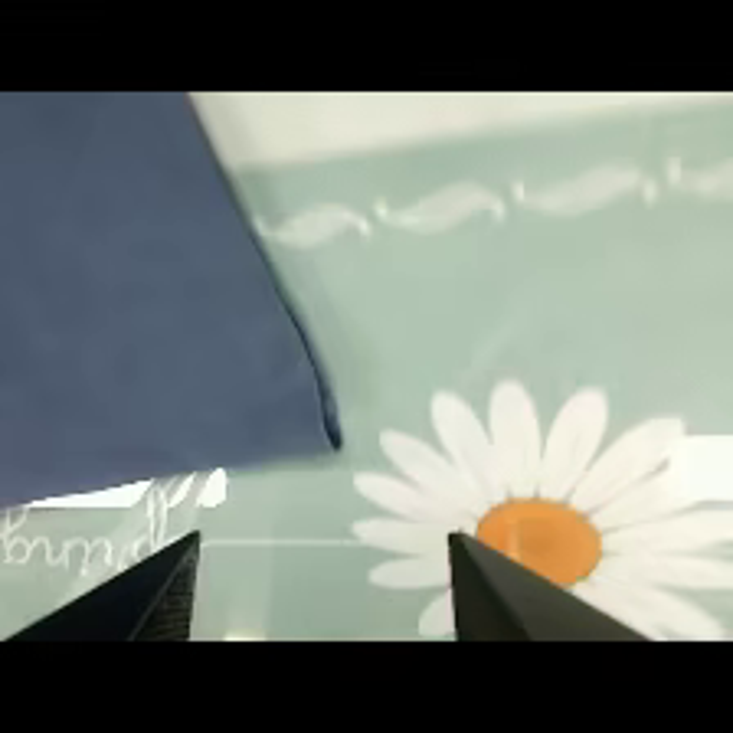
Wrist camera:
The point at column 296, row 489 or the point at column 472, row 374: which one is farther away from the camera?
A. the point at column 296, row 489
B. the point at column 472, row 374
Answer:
A
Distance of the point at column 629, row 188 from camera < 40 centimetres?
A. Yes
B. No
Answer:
A
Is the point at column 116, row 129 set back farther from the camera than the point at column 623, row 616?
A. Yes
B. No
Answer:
B
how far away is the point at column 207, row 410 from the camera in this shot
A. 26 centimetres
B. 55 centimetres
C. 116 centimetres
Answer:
A
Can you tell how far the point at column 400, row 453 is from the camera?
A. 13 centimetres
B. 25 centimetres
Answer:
B
